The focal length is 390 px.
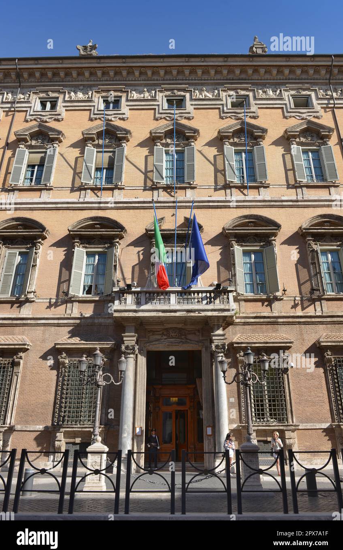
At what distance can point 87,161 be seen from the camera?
20.0 metres

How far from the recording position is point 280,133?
20.7 meters

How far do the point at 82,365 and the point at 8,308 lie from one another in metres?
6.07

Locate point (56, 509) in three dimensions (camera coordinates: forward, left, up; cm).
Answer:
(811, 237, -483)

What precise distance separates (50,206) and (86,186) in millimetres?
1991

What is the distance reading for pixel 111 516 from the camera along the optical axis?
23.2 ft

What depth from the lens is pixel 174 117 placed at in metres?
20.9

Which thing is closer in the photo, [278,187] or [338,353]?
[338,353]

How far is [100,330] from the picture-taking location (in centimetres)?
1621

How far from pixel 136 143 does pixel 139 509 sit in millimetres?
17165

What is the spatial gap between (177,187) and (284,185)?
17.2ft

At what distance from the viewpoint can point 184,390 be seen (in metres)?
18.0

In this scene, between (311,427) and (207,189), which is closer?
(311,427)

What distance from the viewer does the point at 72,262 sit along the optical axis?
17.4 meters

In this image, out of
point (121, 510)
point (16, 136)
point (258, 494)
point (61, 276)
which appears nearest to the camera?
point (121, 510)

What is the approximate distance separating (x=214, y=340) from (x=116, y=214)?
25.0ft

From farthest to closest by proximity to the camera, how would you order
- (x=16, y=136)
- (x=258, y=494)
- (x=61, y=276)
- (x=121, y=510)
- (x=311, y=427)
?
(x=16, y=136)
(x=61, y=276)
(x=311, y=427)
(x=258, y=494)
(x=121, y=510)

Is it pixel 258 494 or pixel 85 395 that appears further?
pixel 85 395

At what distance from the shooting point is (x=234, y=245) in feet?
57.4

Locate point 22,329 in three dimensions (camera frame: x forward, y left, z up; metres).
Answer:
(16.42, 6.19, -2.26)

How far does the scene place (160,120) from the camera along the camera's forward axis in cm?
2134

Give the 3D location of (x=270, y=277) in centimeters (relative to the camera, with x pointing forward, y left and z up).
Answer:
(1702, -426, -12)

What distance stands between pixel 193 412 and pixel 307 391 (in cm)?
526
